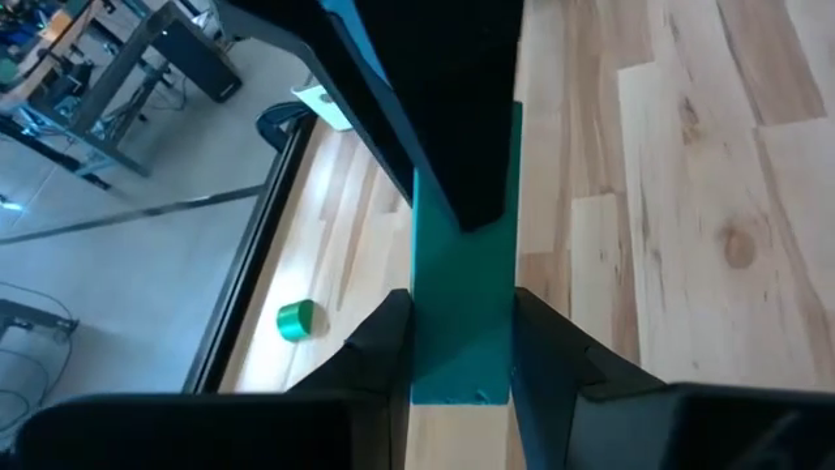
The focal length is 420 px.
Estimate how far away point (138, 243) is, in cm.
278.4
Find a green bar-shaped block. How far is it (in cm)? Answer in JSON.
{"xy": [462, 261], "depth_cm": 9.6}
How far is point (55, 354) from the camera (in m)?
2.559
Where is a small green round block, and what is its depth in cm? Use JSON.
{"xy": [294, 319], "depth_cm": 42.7}
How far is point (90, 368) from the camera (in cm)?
229.2
